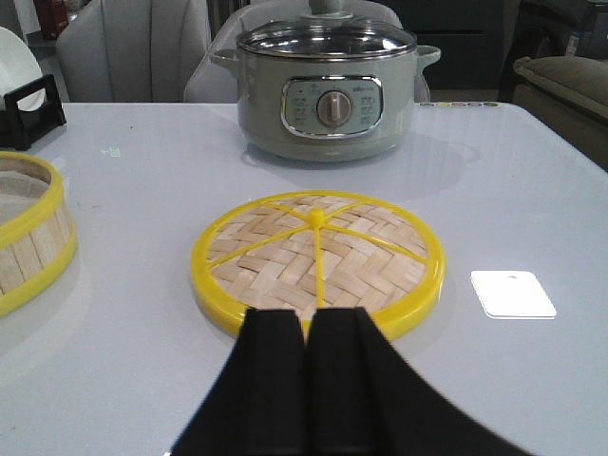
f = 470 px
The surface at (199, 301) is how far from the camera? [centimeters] I'd estimate 36.9 centimeters.
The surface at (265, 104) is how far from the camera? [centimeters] I'd estimate 57.7 centimeters.
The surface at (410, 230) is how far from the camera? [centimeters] I'd estimate 43.1 centimeters.
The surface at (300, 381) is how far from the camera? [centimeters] I'd estimate 8.6 centimeters.
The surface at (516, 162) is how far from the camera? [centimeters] I'd estimate 62.5 centimeters.
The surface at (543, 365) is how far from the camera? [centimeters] I'd estimate 32.3 centimeters.
